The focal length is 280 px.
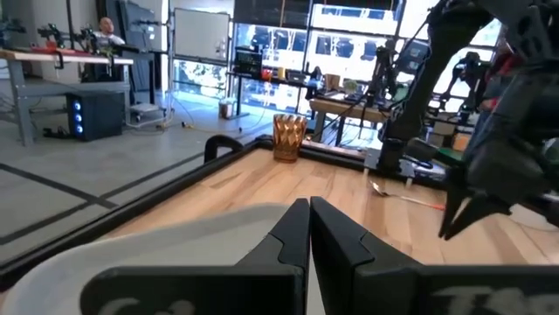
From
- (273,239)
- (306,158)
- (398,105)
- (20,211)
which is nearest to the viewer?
(273,239)

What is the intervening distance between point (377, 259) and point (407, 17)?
4332mm

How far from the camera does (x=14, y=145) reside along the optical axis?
274.1 centimetres

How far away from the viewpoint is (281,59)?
13.769ft

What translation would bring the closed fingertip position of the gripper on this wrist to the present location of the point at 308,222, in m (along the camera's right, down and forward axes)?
(-0.002, -0.001, -0.027)

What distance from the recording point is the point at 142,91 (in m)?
4.055

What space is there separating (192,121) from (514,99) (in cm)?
415.1

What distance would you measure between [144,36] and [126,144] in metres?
1.807

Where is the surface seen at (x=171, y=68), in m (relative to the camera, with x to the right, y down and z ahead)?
(-1.642, -1.363, 4.181)

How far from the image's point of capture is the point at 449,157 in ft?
1.133

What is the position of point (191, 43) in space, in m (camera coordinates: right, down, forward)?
(-1.350, -1.747, 4.199)

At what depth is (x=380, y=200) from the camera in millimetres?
583

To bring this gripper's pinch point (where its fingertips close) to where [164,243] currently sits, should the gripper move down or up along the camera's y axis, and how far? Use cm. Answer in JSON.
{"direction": "down", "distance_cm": 9.1}

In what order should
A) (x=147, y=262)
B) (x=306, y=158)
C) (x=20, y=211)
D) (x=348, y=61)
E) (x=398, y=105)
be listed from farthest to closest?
(x=348, y=61) → (x=20, y=211) → (x=306, y=158) → (x=398, y=105) → (x=147, y=262)

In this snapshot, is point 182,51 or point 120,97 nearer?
point 120,97

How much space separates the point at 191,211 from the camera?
458 millimetres

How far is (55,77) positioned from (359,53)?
147.52 inches

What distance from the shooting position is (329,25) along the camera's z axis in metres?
3.974

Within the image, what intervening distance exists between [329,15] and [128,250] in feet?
14.011

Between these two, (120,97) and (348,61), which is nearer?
(120,97)

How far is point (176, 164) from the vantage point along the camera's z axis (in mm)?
2805

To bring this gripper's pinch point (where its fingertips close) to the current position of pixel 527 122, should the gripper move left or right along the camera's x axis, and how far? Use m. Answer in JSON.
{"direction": "right", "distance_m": 0.230}

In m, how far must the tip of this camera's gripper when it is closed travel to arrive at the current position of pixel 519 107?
0.290

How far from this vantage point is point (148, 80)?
4.103 metres

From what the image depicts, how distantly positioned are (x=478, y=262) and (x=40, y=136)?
3957mm

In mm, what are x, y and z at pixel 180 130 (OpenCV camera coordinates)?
(-1409, -412, 3908)

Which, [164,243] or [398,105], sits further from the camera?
[398,105]
